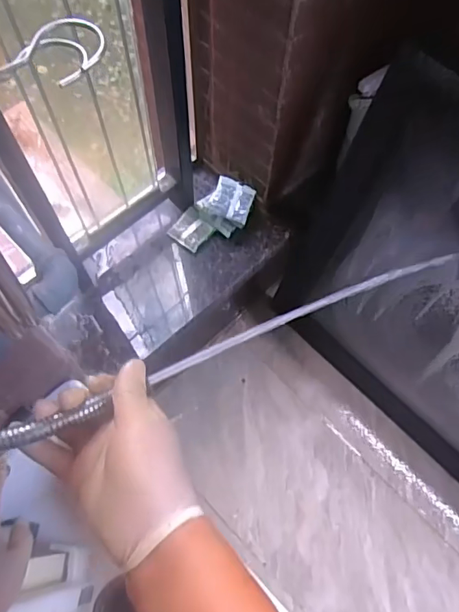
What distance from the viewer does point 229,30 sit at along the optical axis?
26.59 inches

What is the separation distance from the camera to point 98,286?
0.868 metres

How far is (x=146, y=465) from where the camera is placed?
0.296 m

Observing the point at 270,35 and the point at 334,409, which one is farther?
the point at 334,409

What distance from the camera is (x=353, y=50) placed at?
721 millimetres

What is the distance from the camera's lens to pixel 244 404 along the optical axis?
41.65 inches

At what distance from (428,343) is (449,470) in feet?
1.007

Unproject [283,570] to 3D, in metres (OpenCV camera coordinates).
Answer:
(0.104, 0.507, 0.943)

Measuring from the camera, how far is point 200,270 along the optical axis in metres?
0.886

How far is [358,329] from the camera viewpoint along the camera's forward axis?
97.9 centimetres

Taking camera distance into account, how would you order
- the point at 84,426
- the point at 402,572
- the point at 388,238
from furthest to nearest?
1. the point at 402,572
2. the point at 388,238
3. the point at 84,426

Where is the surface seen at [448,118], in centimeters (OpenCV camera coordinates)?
(28.1, -24.0, 63.0)

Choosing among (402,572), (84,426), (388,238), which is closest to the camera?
(84,426)

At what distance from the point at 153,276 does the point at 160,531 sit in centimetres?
63.1

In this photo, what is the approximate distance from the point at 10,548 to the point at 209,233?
0.593 meters

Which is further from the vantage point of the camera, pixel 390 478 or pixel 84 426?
pixel 390 478

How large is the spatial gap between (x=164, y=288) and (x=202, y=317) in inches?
3.30

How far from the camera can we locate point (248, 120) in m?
0.785

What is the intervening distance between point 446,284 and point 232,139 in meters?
0.434

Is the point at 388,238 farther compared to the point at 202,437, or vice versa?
the point at 202,437

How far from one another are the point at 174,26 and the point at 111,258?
0.425 meters

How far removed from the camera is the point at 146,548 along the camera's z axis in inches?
10.91

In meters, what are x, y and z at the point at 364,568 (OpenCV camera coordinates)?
(0.261, 0.509, 0.953)
